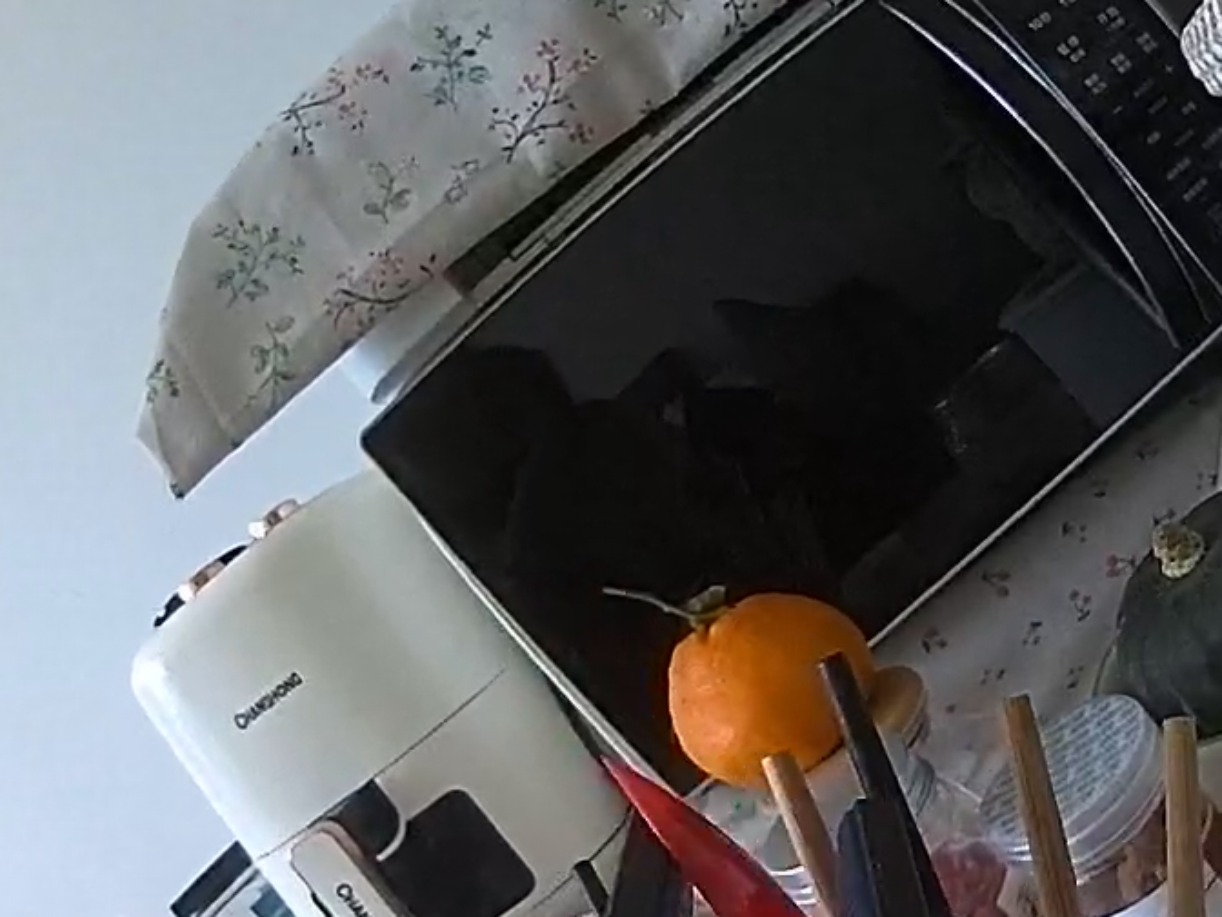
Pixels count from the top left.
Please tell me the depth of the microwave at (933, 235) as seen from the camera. 20.1 in
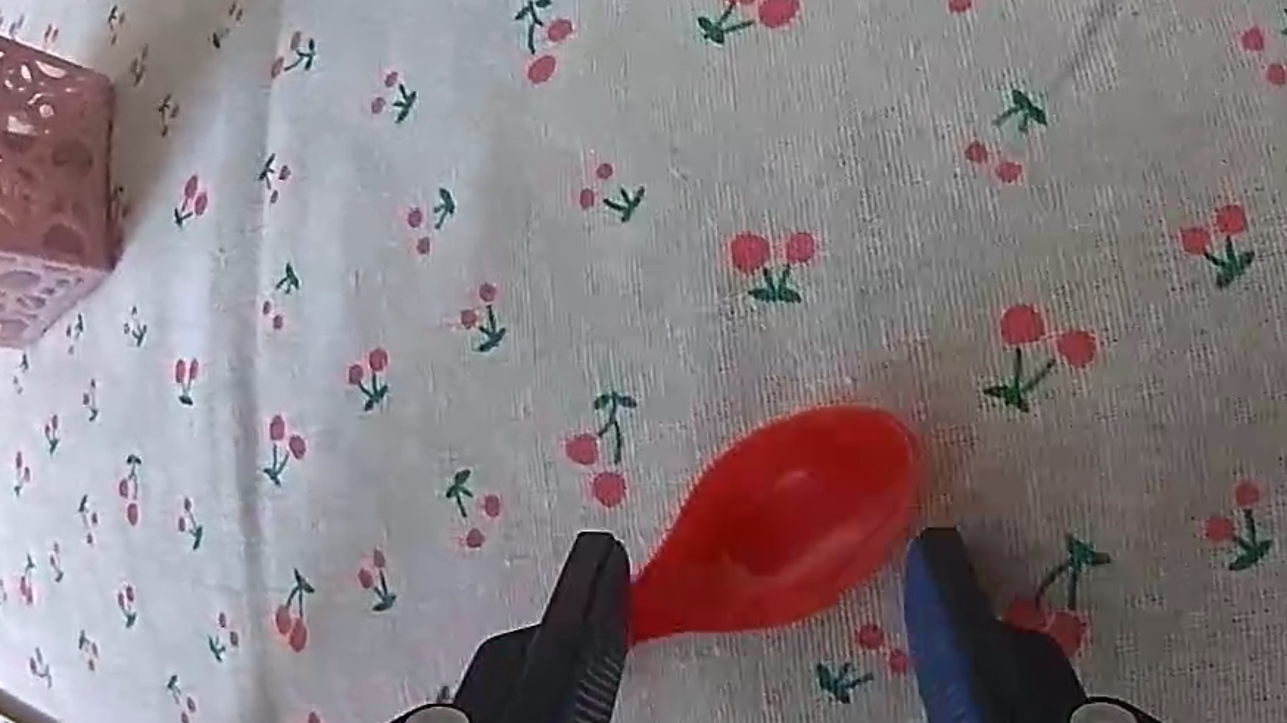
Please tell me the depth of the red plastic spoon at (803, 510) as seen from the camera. 4.9 in
